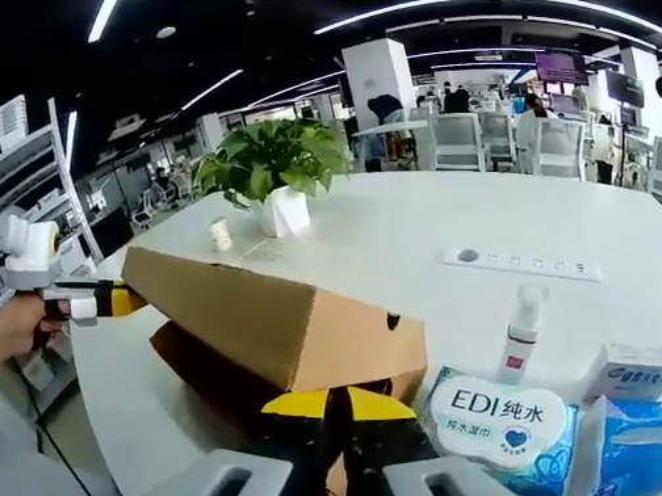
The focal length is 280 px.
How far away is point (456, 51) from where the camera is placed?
4.70 meters

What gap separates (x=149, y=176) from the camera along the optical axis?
5.35 metres

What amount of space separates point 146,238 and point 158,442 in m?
1.27

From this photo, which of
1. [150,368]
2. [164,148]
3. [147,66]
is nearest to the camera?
[150,368]

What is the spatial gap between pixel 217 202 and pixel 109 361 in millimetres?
1151

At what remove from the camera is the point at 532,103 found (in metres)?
1.67

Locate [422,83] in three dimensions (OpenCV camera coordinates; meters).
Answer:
(2.143, -3.983, 5.557)

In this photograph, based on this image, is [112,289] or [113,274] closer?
[112,289]

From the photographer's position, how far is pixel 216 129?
576.9 centimetres

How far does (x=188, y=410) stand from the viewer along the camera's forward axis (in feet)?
0.92

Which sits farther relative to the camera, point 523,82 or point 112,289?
point 523,82

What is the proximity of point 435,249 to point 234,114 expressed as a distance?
22.171 feet

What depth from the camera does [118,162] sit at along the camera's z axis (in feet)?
15.61

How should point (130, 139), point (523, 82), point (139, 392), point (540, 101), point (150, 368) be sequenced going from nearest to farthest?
point (139, 392) → point (150, 368) → point (540, 101) → point (523, 82) → point (130, 139)

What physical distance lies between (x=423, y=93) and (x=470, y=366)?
6606 millimetres

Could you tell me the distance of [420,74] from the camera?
5.46 metres

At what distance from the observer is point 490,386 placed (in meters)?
0.17

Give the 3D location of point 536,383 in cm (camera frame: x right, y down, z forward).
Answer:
(21.3, 13.9, 20.4)

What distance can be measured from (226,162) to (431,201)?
0.53m

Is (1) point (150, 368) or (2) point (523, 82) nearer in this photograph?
(1) point (150, 368)

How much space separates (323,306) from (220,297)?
60mm

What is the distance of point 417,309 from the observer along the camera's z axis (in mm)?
365

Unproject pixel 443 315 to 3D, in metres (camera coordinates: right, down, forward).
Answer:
(0.149, 0.089, 0.339)
